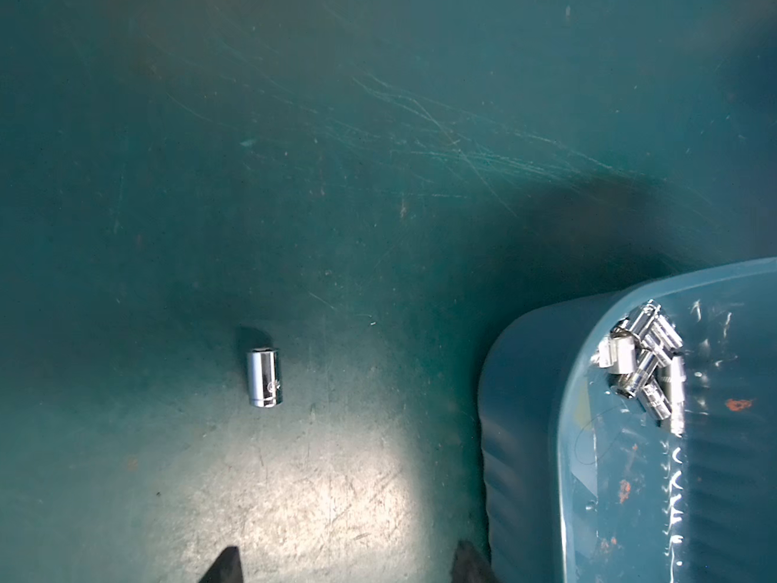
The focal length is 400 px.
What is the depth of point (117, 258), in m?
0.14
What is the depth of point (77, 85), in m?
0.14
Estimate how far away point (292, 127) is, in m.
0.16
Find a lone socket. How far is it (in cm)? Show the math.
Pixel: (264, 377)
Opposite edges: (260, 348), (263, 407)
Span in pixels = sqrt((263 - 260)**2 + (407 - 348)**2) = 59 px
Real span ~ 2.2 cm
Depth = focal length * real span / span in pixels = 400 * 2.2 / 59 = 14.9 cm
